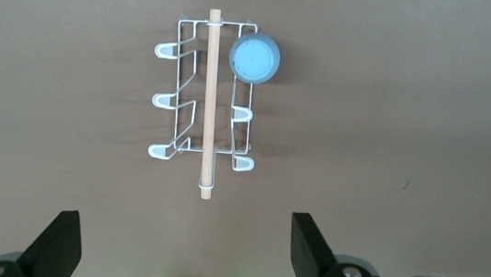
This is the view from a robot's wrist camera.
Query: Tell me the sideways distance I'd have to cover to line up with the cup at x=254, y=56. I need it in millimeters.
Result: That's 69 mm to the right.
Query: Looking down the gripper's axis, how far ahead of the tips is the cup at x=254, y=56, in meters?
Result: Still 0.300 m.
